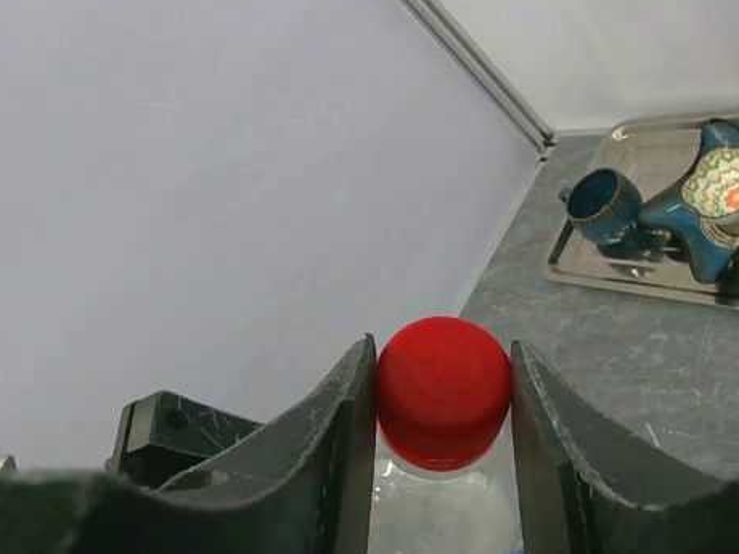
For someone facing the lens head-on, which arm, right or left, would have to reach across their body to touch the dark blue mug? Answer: right
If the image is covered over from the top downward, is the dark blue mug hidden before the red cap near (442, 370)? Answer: yes
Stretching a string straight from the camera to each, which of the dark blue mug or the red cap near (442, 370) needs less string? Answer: the red cap
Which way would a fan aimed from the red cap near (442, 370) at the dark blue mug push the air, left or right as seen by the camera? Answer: right
